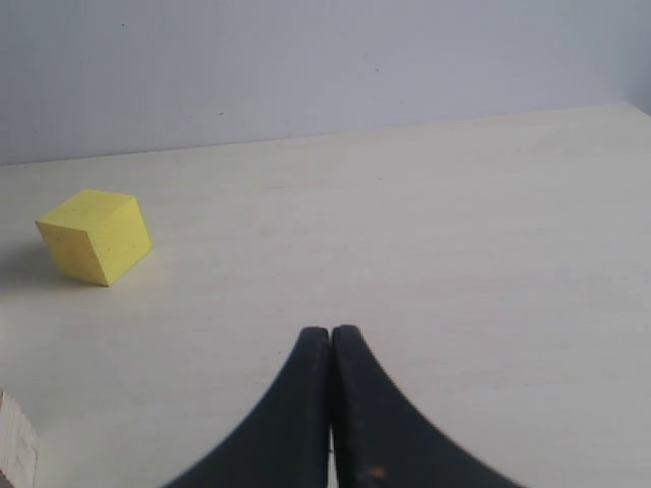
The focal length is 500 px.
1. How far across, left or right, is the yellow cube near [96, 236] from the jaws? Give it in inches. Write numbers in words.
Left by seven inches
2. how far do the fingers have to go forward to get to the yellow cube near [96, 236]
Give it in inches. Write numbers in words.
Twelve inches
